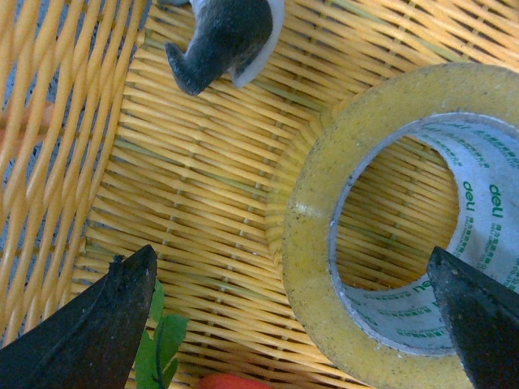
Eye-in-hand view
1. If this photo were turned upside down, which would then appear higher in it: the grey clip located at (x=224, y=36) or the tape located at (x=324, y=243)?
The tape
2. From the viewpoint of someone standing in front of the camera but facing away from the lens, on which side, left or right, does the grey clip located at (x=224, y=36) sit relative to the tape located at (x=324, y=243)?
Left
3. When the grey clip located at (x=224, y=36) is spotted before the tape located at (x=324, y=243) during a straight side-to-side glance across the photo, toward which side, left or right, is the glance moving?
Right
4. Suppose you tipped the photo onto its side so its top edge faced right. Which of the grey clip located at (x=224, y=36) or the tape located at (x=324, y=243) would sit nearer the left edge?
The tape
